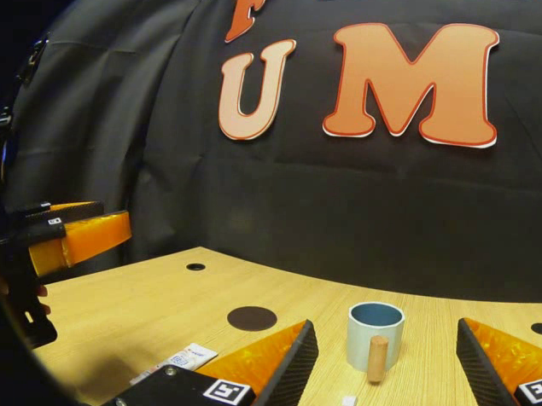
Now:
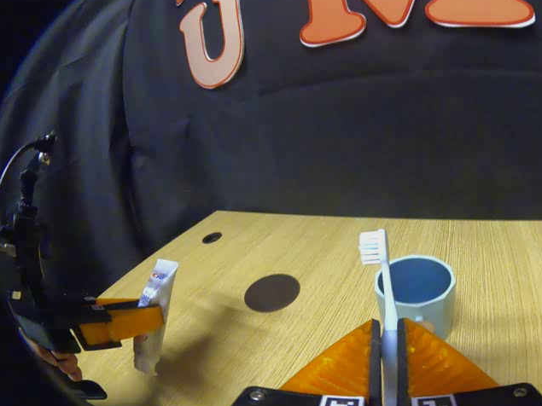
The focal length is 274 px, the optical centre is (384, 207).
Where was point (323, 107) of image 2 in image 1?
[323, 185]
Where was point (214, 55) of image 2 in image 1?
[246, 110]
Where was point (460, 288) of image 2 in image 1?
[406, 334]
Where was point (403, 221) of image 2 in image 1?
[365, 289]
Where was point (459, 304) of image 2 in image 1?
[404, 345]
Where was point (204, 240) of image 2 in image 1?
[188, 267]
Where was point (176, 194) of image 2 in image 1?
[169, 220]
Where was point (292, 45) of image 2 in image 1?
[314, 127]
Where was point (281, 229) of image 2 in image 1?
[259, 275]
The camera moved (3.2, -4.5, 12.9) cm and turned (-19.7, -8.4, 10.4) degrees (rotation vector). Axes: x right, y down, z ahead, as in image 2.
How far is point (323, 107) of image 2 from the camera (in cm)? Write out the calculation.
Same point in image 1: (323, 185)
Lens distortion: too large to triangulate
Depth by eye ≈ 46.3 cm
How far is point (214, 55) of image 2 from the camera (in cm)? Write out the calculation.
Same point in image 1: (246, 110)
Lens distortion: too large to triangulate
Depth by eye ≈ 43.6 cm
